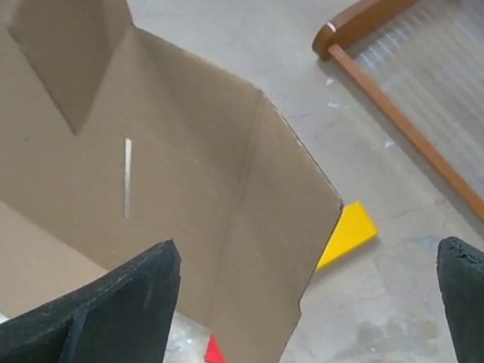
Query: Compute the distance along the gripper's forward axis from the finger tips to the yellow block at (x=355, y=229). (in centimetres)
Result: About 12.2 centimetres, forward only.
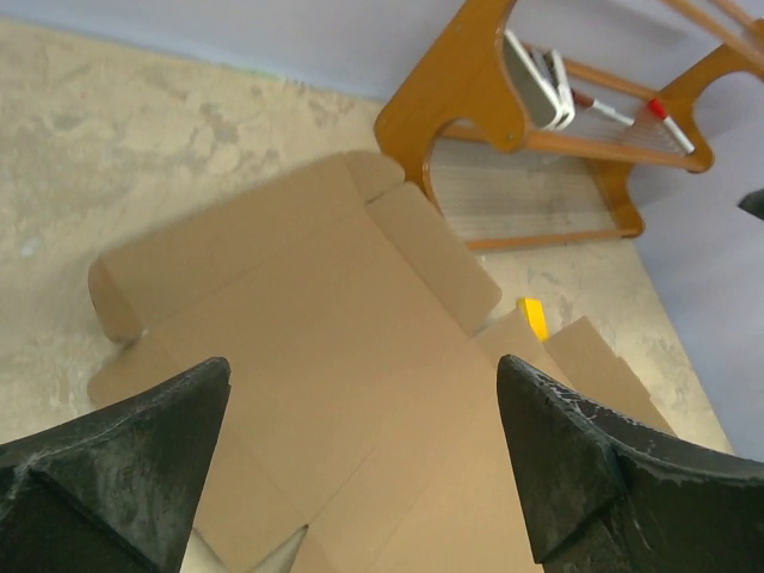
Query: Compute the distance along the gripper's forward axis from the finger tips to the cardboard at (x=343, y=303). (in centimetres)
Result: About 20.2 centimetres, forward only.
